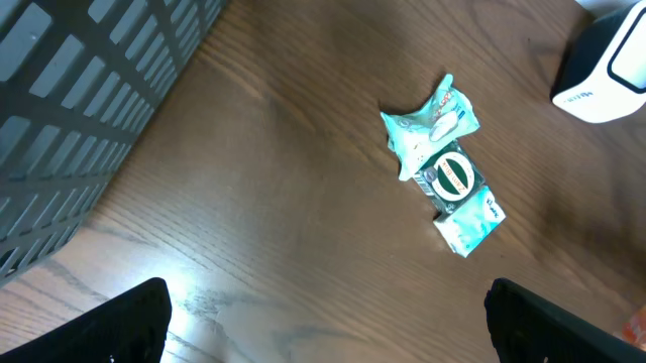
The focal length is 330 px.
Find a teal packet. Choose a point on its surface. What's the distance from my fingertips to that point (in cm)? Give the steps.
Where the fingertips would meet: at (322, 298), depth ≈ 9.5 cm
Teal packet: at (422, 130), depth ≈ 35.0 cm
Ahead = object depth − fingertip depth = 35.0 − 9.5 = 25.5 cm
Right of the fingertips ≈ 10.4 cm
Down from the fingertips ≈ -8.9 cm
Total distance = √(ahead² + right² + down²) = √(25.5² + 10.4² + (-8.9)²) = 28.9 cm
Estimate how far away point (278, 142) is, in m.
0.352
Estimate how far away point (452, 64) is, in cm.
40.3
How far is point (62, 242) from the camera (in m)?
0.276
